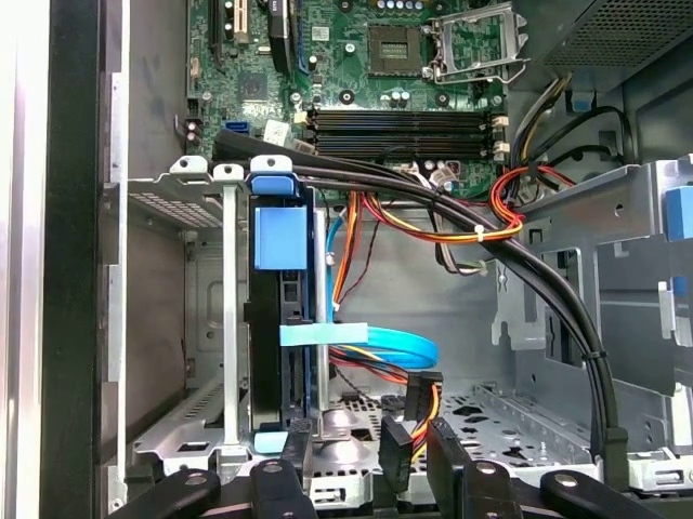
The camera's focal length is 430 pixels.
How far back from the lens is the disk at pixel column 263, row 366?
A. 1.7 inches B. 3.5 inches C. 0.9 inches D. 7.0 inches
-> D.
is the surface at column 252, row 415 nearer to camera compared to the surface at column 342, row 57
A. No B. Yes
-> B.
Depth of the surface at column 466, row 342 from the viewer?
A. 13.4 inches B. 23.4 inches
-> A.
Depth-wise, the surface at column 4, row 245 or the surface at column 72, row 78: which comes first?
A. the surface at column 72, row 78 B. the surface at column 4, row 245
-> A.
